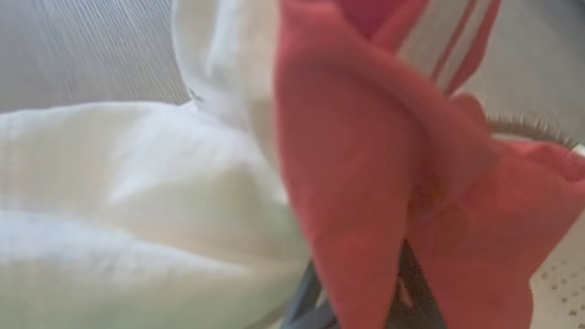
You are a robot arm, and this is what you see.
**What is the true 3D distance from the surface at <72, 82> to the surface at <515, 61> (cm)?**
50.4

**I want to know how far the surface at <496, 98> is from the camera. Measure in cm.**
47.1

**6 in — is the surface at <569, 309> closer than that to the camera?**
Nope

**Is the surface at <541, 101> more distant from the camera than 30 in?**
Nope

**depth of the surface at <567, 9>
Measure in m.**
0.509

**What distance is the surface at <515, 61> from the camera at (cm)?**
48.8

